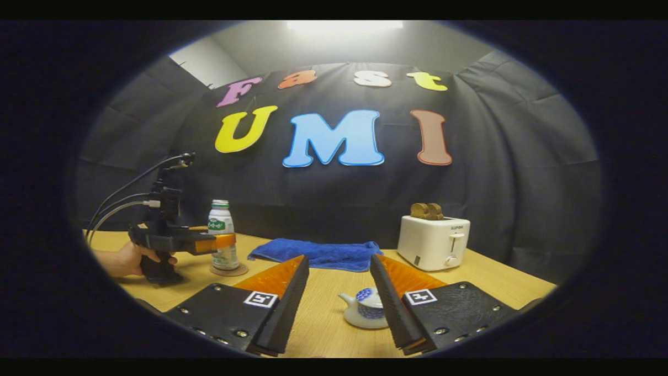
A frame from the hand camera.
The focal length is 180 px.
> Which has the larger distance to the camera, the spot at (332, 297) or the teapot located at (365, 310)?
the spot at (332, 297)
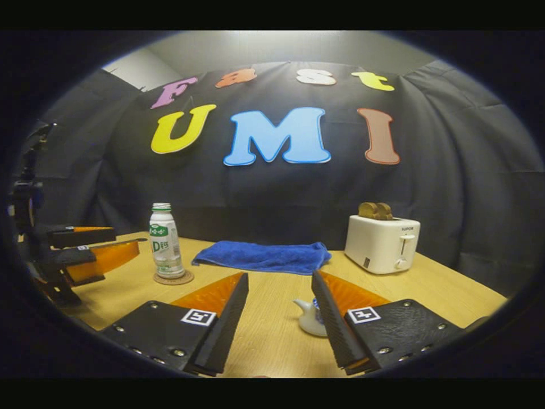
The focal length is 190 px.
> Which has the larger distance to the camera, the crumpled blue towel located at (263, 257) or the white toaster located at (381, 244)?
the crumpled blue towel
